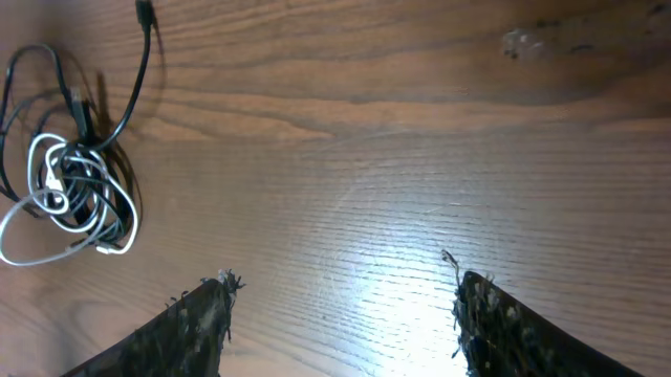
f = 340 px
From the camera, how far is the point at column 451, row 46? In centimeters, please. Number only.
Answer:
18.0
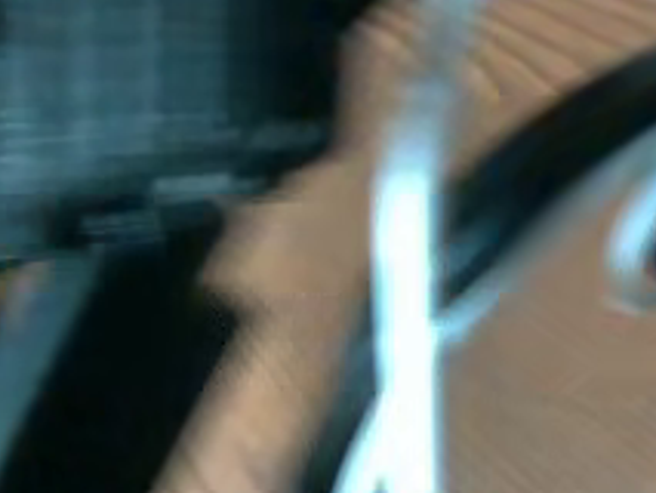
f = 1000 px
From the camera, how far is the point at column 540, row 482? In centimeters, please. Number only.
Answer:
38.4
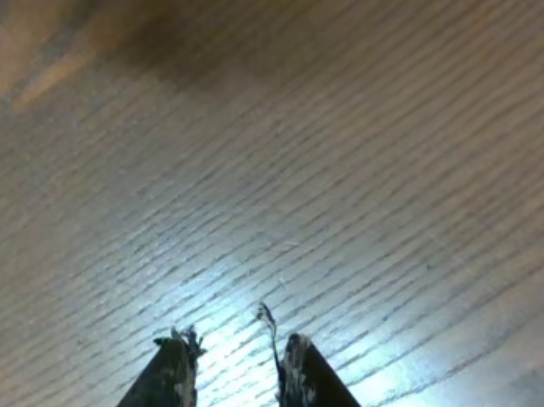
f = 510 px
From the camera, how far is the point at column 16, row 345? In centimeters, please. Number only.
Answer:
18.2
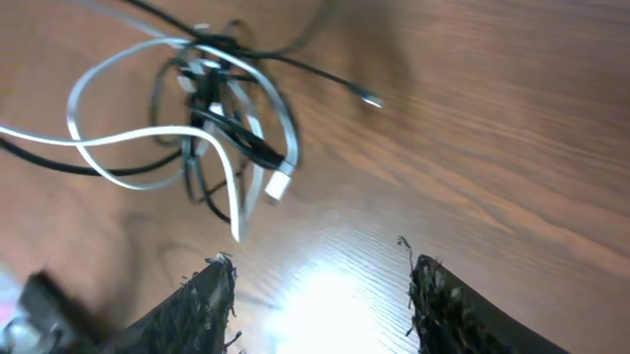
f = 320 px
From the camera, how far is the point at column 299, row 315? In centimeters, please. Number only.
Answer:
35.4
